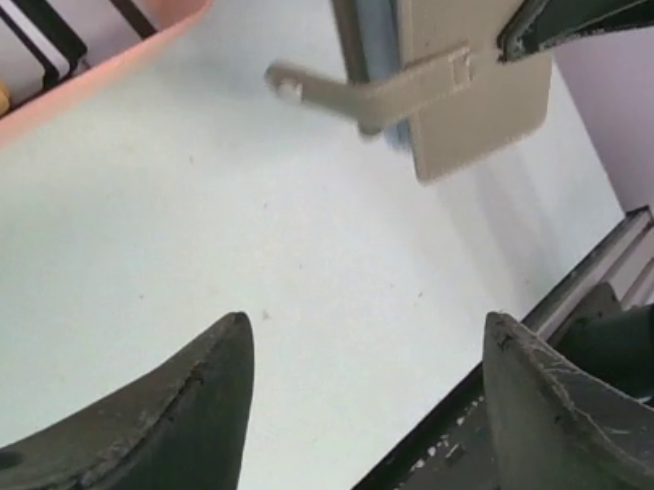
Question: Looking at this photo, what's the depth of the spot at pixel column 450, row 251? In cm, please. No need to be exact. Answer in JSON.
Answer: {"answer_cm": 44}

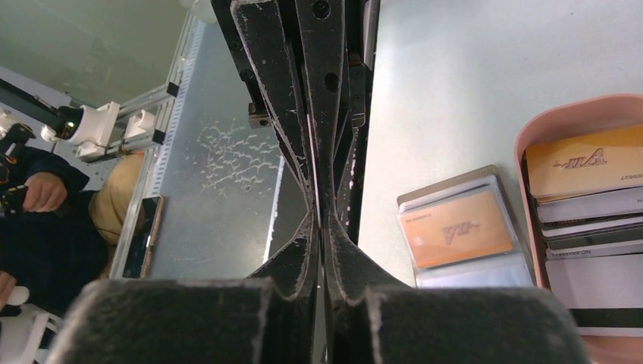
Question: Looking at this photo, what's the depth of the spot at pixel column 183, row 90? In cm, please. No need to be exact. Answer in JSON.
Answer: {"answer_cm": 75}

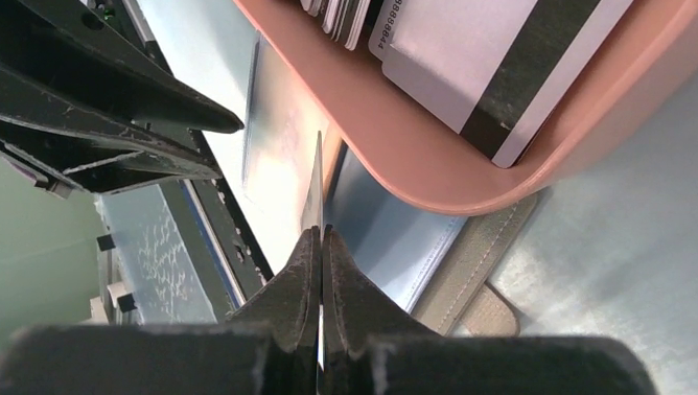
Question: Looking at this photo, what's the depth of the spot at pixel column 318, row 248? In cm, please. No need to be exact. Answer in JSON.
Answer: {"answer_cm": 12}

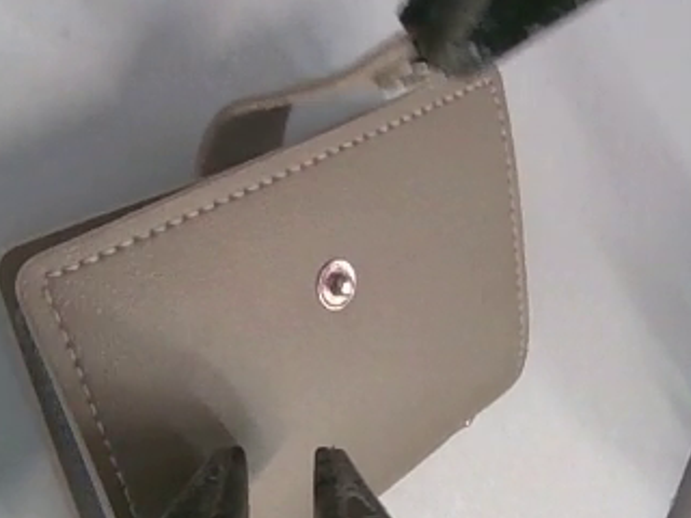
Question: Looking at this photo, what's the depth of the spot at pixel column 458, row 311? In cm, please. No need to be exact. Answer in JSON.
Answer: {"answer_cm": 19}

